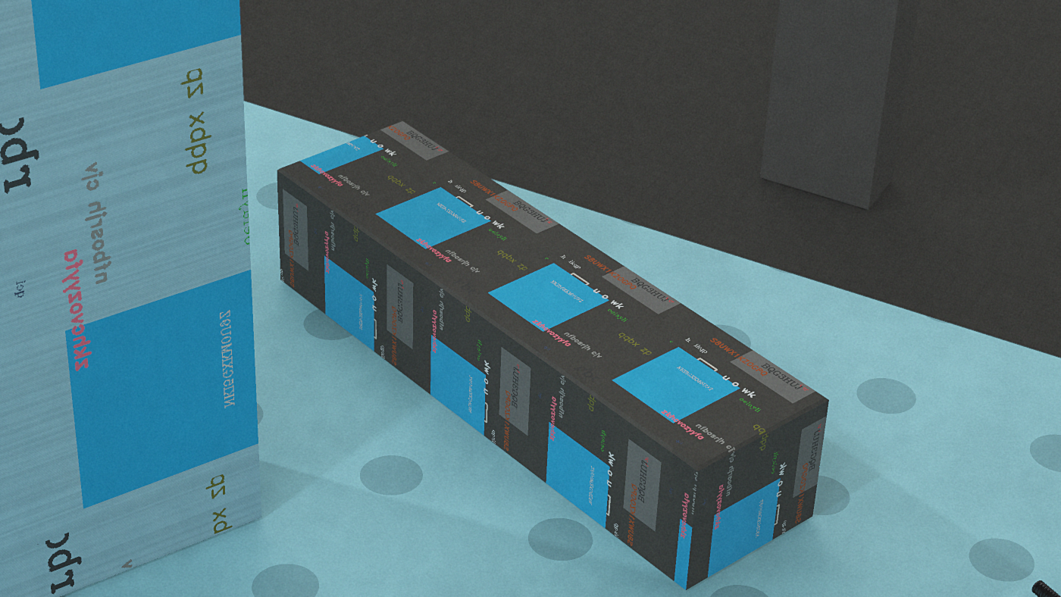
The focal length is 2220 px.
> What distance is the box near (554, 351) from the camera at? Give it in mm.
Roughly 581 millimetres
> quick q: the surface at (593, 89) farther from cam than the surface at (543, 328)? Return a boolean.
True
> Please tell me the depth of the surface at (210, 335) as seen from the camera. Give it in mm.
Roughly 541 millimetres
> What's the range from the camera to the surface at (727, 413)? Give it in mm.
Roughly 562 millimetres
> Find the distance between the surface at (846, 201) and the camera. Give it in mm.
Roughly 2376 millimetres
> In this picture, how far from the camera is the surface at (887, 573)? Give it in mm.
Roughly 575 millimetres
